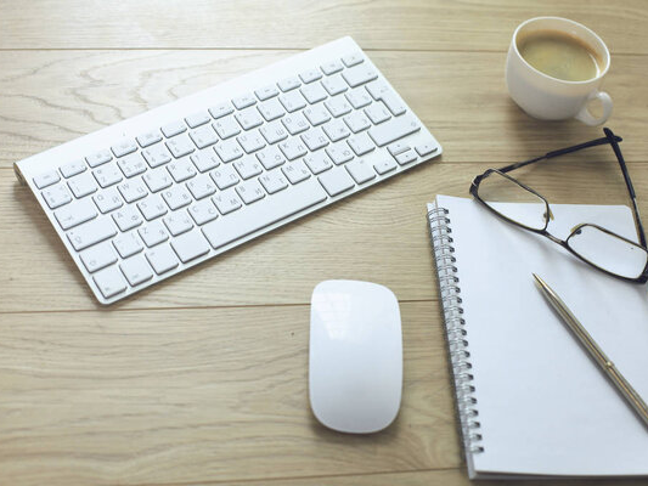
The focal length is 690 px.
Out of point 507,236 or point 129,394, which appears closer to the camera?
point 129,394

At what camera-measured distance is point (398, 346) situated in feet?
1.97

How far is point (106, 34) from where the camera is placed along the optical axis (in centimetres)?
82

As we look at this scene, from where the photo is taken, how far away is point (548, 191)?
0.77m

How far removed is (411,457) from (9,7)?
0.69 m

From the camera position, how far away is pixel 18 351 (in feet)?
1.97

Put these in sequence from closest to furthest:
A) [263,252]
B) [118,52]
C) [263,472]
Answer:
[263,472], [263,252], [118,52]

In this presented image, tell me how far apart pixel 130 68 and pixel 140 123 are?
0.10m

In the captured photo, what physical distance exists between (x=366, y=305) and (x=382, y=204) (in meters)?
0.16

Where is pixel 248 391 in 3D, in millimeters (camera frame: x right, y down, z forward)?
(-66, 131, 605)

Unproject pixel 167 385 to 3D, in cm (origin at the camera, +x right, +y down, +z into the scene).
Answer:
(-14, 12, 60)

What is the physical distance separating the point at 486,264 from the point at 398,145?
169mm

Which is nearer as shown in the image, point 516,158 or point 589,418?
point 589,418

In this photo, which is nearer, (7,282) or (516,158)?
(7,282)

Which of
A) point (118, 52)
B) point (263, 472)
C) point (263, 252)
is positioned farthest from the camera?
point (118, 52)

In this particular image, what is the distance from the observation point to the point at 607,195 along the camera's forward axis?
0.78 m

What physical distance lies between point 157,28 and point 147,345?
418 mm

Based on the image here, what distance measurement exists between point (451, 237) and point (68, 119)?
428 mm

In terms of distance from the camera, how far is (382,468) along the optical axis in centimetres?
59

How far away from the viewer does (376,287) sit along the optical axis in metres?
0.64

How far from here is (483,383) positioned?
62 centimetres

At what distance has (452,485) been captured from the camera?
0.59 metres

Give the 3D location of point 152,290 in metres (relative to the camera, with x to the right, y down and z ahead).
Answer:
(-0.16, 0.05, 0.65)
